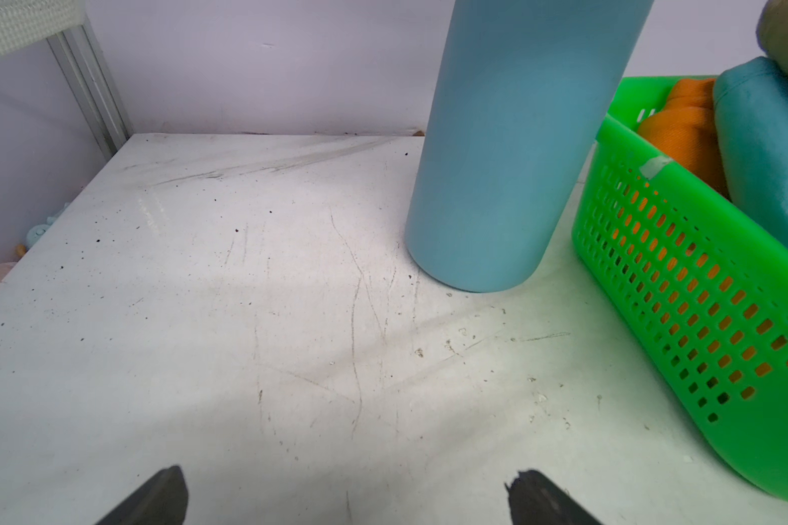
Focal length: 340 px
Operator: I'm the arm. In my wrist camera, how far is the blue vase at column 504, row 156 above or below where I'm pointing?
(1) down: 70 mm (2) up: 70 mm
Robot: 2
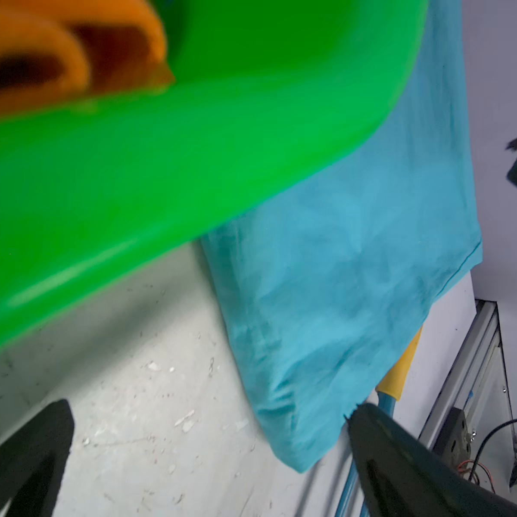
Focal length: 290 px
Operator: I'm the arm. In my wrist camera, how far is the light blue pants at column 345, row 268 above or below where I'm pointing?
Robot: Up: 7 mm
